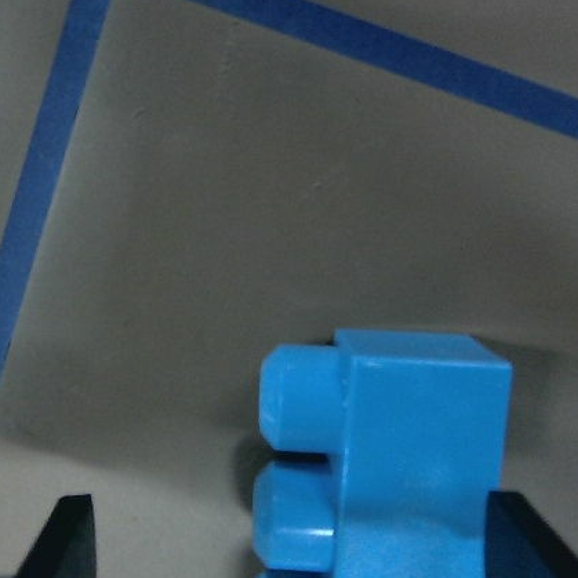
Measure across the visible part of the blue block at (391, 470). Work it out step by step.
Real size ~ 5.5 cm
Edges: (271, 464), (498, 476)
Size in the image = sqrt((498 - 271)**2 + (476 - 464)**2) = 227 px
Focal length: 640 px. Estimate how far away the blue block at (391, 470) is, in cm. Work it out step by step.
Depth = focal length * real size / size in the image = 640 * 5.5 / 227 = 15.5 cm
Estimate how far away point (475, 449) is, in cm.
14.9
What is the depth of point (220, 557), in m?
0.187
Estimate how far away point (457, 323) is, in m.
0.179
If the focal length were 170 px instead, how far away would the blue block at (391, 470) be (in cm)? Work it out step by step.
Depth = focal length * real size / size in the image = 170 * 5.5 / 227 = 4.1 cm
